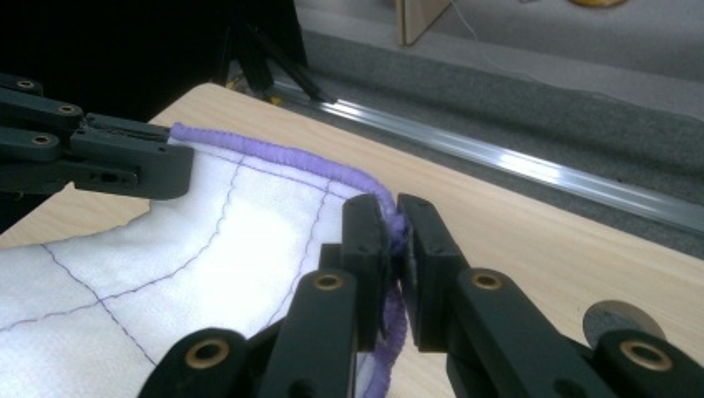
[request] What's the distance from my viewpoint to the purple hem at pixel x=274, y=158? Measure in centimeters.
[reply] Around 12.1 centimeters.
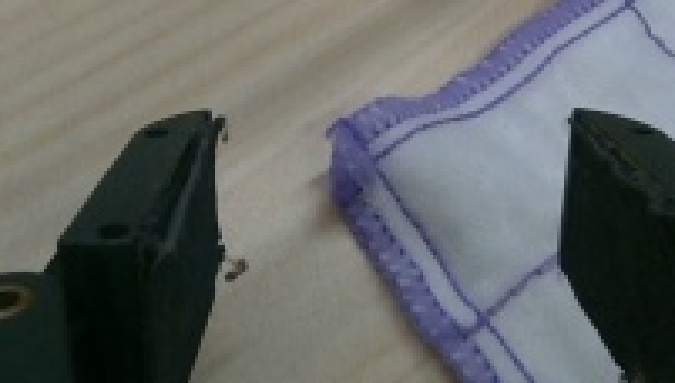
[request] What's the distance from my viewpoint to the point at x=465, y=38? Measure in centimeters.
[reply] Around 16.6 centimeters.
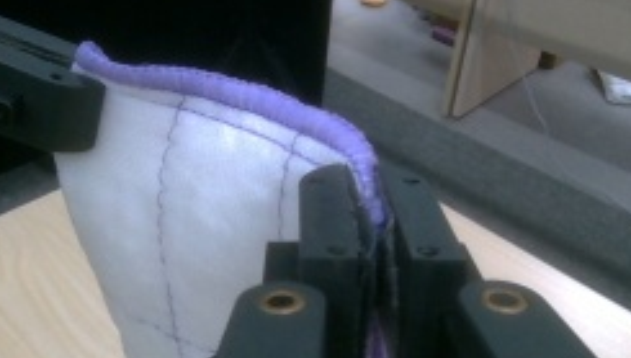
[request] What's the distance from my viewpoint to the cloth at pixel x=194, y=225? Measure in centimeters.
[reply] Around 12.8 centimeters.
